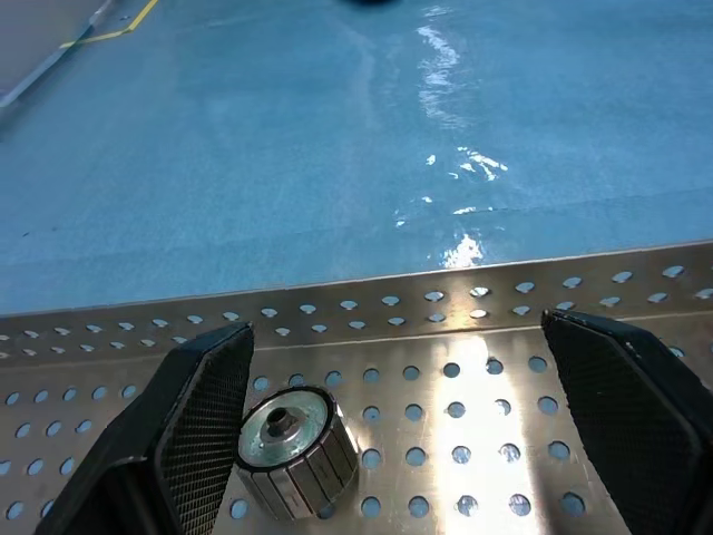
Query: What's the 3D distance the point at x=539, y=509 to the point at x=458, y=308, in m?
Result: 0.070m
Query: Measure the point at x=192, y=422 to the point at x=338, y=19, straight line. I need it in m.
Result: 0.380m
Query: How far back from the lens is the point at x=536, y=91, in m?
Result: 0.252m
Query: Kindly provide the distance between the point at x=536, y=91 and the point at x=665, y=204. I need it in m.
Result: 0.104m
